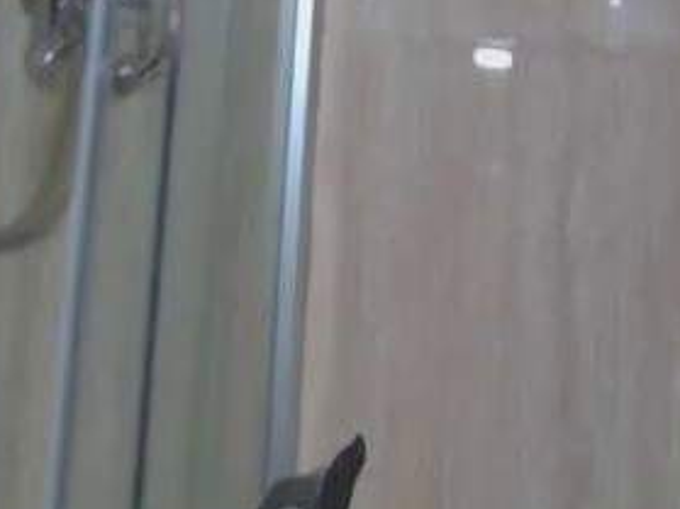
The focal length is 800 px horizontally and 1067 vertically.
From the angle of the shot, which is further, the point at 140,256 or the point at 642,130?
the point at 642,130

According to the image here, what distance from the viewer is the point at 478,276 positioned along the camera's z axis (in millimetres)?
1044

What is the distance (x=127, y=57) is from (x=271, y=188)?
0.363 metres

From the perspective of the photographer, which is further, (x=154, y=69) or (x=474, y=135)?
(x=474, y=135)

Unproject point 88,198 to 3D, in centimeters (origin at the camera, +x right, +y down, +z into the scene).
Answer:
(-18.4, -3.2, 66.2)

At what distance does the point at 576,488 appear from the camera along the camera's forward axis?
99.1 centimetres

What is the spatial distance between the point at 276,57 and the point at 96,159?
443mm

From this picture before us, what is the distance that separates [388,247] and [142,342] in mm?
463

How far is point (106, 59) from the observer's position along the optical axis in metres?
0.697

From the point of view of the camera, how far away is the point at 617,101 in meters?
1.031

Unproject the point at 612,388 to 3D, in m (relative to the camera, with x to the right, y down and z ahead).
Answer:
(0.354, 0.133, 0.994)

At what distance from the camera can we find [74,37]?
3.702 feet

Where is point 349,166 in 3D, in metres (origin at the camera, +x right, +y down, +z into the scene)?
(0.018, -0.088, 1.092)

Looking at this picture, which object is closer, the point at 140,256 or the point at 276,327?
the point at 140,256

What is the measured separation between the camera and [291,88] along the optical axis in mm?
1083

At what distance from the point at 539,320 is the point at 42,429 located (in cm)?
61.5

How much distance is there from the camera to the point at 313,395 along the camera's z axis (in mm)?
1071

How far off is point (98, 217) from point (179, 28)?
0.134 meters

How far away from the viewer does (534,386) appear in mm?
1015

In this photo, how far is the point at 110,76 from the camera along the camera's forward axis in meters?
0.718

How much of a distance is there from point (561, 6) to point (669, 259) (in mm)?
301
